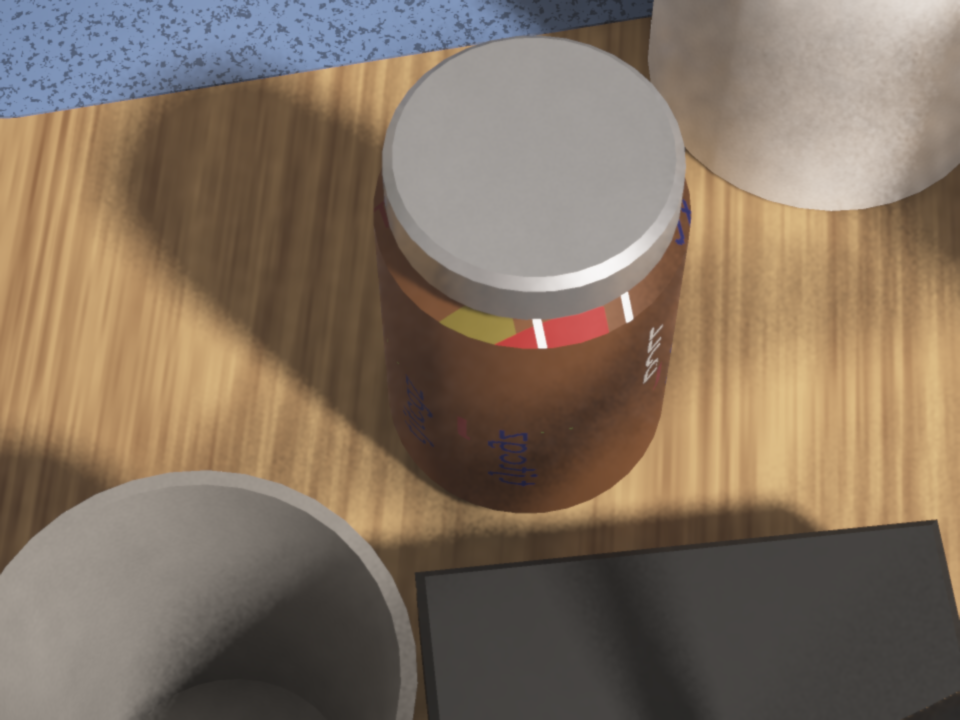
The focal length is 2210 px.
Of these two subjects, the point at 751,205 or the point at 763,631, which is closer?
the point at 763,631

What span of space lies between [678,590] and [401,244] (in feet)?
0.303

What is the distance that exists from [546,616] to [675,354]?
0.099 metres

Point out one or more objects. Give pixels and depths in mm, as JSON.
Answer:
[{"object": "jar", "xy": [530, 270], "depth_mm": 417}]

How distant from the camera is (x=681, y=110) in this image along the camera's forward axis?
1.789 feet

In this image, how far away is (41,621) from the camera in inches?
16.97

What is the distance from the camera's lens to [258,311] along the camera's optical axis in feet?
1.754

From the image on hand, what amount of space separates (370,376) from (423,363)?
0.232ft

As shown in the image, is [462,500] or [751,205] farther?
[751,205]

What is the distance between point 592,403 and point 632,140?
59 mm

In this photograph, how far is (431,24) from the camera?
1.879ft

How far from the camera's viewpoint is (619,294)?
42.9cm

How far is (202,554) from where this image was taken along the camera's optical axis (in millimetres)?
446

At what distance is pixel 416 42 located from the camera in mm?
570

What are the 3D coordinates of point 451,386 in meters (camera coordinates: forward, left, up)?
(0.457, 0.006, -0.005)

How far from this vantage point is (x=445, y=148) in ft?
1.411

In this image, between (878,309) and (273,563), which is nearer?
(273,563)

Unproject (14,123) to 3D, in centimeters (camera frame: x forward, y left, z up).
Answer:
(56.0, 11.8, 6.0)
